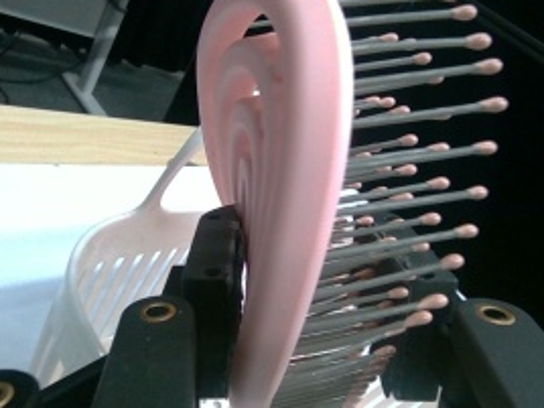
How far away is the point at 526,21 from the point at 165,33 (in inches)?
66.37

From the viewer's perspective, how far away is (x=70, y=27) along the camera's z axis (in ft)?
5.31

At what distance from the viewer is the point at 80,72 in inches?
74.78

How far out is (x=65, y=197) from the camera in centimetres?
27.5

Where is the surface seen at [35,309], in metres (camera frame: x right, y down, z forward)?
(-0.114, 0.051, 0.207)

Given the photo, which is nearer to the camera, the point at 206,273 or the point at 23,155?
the point at 206,273

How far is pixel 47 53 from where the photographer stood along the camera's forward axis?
191.5cm

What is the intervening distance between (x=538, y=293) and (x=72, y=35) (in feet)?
6.14

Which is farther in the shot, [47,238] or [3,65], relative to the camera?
[3,65]

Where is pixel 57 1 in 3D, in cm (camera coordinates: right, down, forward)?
(-75.0, -70.9, 152.8)

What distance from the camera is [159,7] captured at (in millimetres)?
2123

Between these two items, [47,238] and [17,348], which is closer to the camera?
[17,348]

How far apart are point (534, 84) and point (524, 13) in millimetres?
176

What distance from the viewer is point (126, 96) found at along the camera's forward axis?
2.00 metres

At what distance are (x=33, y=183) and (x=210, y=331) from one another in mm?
237

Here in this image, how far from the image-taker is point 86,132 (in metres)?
0.38

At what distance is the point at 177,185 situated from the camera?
357 millimetres

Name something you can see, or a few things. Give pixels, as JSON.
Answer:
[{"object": "bristles", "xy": [429, 185]}, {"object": "pink hairbrush", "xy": [287, 175]}]
